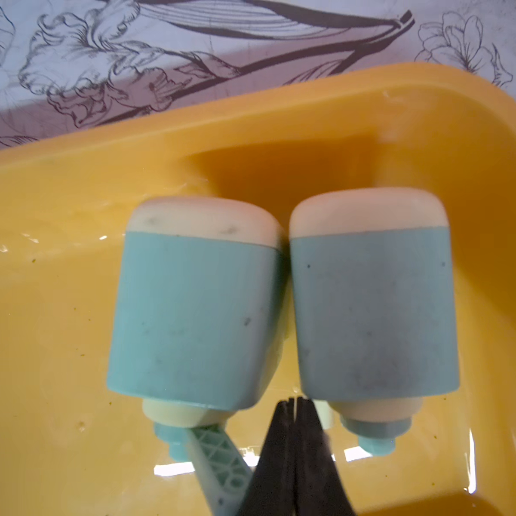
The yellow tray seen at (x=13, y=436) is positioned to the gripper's left.
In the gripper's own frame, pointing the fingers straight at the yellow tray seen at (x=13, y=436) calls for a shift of 18 cm to the left and 9 cm down.
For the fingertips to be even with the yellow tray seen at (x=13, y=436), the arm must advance 5 cm.
